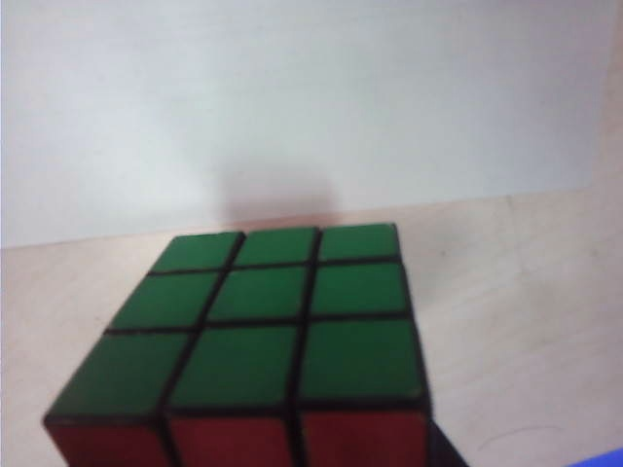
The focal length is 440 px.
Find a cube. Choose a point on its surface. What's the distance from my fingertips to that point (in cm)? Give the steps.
Where the fingertips would meet: pixel (276, 411), depth ≈ 9.5 cm
Cube: pixel (228, 409), depth ≈ 6.2 cm
Forward = object depth − fingertip depth = 6.2 − 9.5 = -3.3 cm
Right of the fingertips ≈ -0.3 cm
Down from the fingertips ≈ -1.4 cm
Straight-line distance = √(forward² + right² + down²) = √((-3.3)² + (-0.3)² + (-1.4)²) = 3.6 cm
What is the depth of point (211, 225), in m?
0.14
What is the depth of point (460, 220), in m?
0.14
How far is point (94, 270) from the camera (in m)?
0.14
